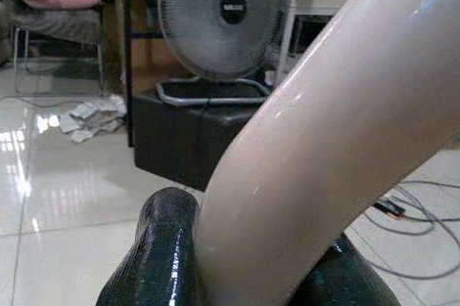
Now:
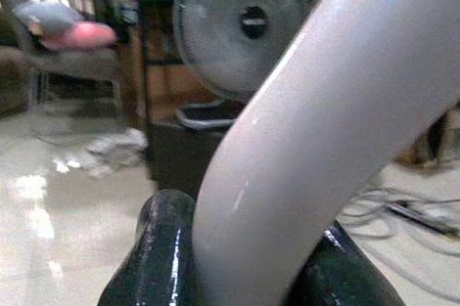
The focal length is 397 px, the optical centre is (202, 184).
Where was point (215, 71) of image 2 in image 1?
[195, 51]
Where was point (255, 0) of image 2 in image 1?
out of view
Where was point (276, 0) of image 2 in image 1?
out of view
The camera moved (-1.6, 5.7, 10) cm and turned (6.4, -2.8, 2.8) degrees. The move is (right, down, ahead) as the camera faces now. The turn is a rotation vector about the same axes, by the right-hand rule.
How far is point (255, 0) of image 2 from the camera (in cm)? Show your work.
Match in image 1: out of view, so can't triangulate
Depth ≈ 109.3 cm
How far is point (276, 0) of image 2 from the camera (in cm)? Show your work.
Match in image 1: out of view, so can't triangulate
Depth ≈ 111.0 cm
